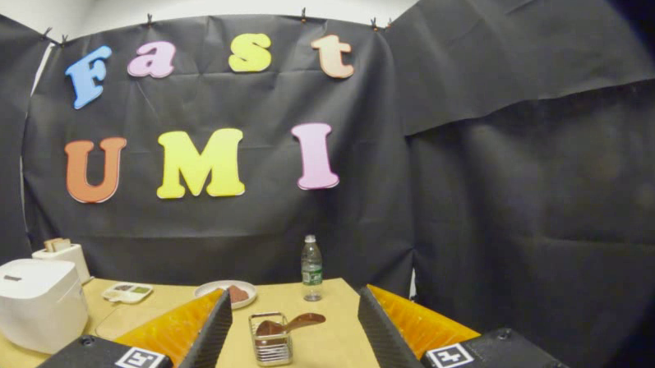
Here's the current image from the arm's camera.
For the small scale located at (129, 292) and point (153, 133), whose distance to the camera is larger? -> Point (153, 133)
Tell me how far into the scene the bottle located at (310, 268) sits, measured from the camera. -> 73.3cm
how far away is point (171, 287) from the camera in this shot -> 74.6cm
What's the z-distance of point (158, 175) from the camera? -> 87.6cm
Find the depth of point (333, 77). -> 111.0cm
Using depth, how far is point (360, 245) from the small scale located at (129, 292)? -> 92.1cm
